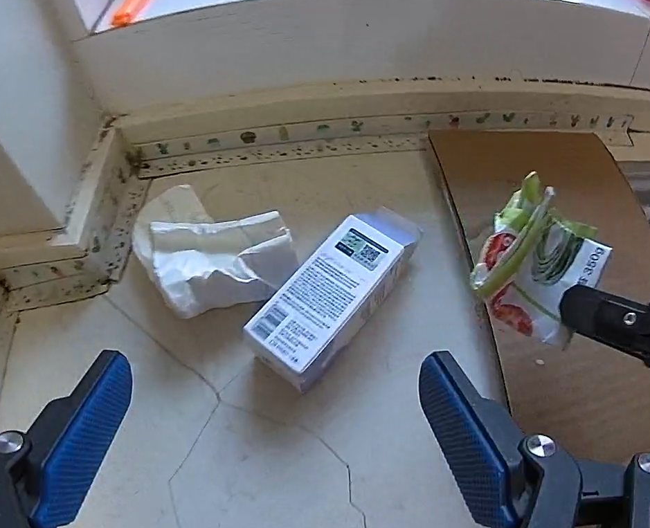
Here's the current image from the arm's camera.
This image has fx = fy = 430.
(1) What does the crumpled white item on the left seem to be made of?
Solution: It seems to be made of thin, soft paper.
(2) Pick the farther one: the white box near <331, 288> or the surface at <349, 99>.
Solution: surface at <349, 99>
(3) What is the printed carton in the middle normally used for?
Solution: It is normally used to package and protect a product.
(4) I need to know which of the surface at <387, 513> and the crumpled tissue near <214, 252> is farther from the camera.
Solution: crumpled tissue near <214, 252>
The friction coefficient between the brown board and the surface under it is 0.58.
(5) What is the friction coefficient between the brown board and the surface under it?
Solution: 0.58
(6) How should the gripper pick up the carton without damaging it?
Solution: Grip its sides gently to avoid crushing it.
